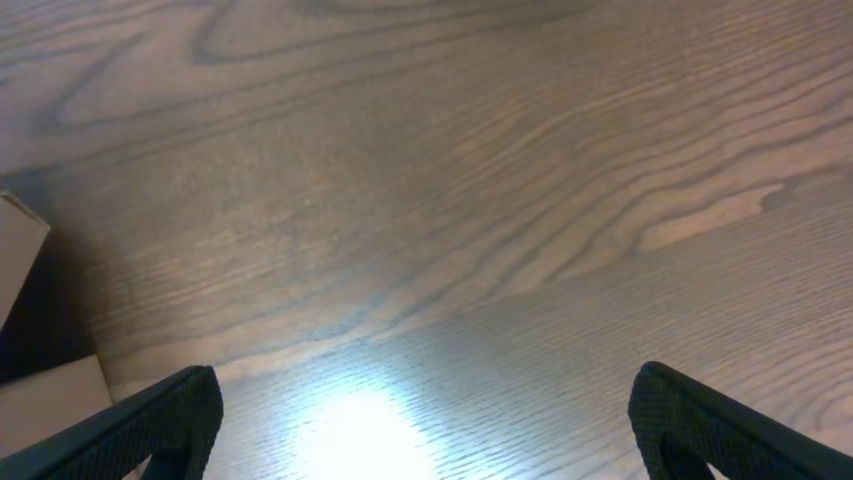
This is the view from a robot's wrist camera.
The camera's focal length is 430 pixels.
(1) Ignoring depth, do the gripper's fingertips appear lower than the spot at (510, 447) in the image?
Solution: No.
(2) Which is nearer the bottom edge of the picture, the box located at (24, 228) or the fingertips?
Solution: The fingertips.
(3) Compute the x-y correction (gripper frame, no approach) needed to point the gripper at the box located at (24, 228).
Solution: Left by 29.7 cm; down by 5.4 cm.
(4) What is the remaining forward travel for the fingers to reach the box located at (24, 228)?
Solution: 21.8 cm.
